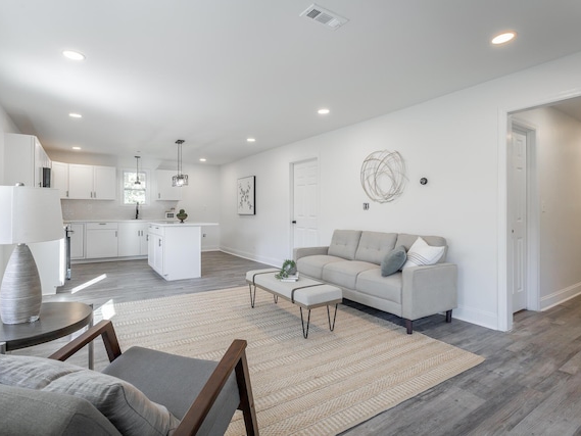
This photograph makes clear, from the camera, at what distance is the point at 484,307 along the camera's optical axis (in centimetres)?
332

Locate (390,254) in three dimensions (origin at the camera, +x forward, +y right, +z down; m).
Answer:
(3.34, 1.04, 0.38)

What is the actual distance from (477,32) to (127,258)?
7.59 metres

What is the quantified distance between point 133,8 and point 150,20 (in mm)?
151

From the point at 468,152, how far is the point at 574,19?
1.39 metres

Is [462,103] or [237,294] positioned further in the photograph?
[237,294]

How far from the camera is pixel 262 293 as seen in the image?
4.41 m

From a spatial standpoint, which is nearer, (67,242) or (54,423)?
(54,423)

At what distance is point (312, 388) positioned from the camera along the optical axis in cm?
210

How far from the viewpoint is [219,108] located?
4.10 meters

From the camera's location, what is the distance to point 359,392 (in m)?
2.06

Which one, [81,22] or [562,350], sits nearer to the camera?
[81,22]

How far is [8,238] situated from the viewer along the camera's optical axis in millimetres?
1487

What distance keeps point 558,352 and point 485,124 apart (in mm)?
2170

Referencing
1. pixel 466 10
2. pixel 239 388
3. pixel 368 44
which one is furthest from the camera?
pixel 368 44

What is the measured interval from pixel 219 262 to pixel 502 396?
18.9 feet

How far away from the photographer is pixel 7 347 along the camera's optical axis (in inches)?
54.2

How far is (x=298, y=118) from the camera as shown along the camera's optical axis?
4596 mm

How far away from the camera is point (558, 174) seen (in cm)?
408

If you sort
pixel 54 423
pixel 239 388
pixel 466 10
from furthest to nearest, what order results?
pixel 466 10 → pixel 239 388 → pixel 54 423

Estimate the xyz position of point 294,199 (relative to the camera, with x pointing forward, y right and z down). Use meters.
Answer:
(6.23, 0.07, -0.36)

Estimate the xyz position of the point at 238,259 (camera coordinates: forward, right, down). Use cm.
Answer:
(743, -123, 98)

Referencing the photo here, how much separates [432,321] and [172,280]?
12.8ft
